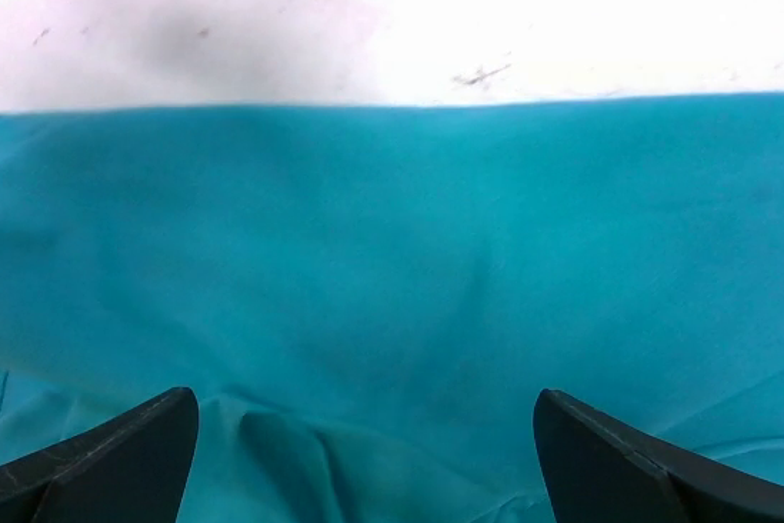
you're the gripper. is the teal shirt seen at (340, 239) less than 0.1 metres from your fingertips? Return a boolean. true
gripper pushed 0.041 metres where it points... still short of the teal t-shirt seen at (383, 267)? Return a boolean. true
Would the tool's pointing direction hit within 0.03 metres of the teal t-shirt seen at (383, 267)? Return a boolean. true
